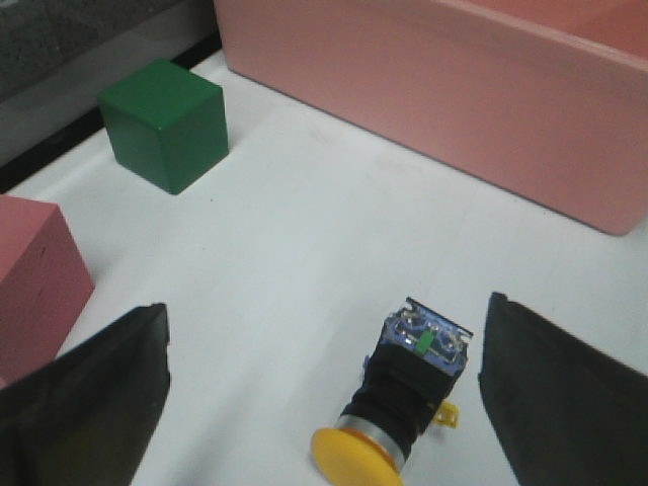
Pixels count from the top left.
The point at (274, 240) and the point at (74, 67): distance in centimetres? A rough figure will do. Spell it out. fifteen centimetres
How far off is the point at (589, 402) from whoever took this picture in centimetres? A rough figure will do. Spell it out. eight centimetres
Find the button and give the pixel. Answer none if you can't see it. (406, 389)
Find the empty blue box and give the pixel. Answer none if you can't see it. none
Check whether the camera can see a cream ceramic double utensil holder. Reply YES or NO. NO
